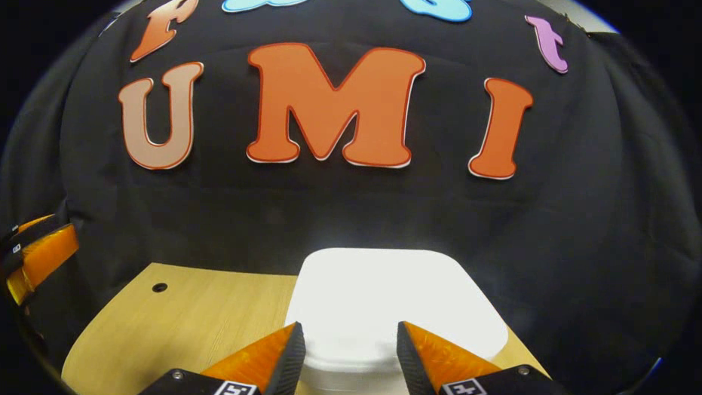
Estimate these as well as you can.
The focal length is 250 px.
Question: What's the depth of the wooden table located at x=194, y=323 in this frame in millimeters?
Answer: Around 401 millimetres

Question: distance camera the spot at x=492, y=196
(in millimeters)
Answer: Around 560 millimetres

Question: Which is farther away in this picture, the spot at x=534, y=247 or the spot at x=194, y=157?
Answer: The spot at x=534, y=247

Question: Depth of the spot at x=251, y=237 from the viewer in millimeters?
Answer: Around 585 millimetres

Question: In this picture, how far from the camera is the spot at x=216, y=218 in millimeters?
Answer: Around 554 millimetres

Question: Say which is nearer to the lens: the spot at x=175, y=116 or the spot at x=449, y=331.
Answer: The spot at x=449, y=331

